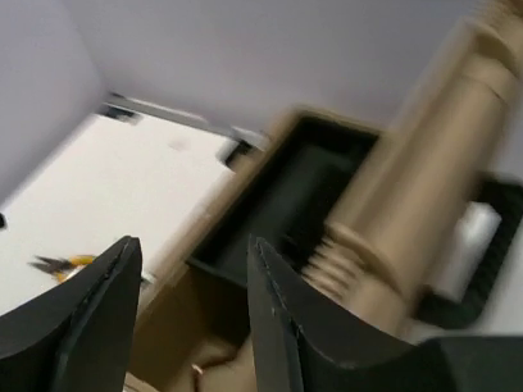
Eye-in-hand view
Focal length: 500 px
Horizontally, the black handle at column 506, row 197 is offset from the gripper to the right.
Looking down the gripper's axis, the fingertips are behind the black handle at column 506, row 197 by 15.9 centimeters.
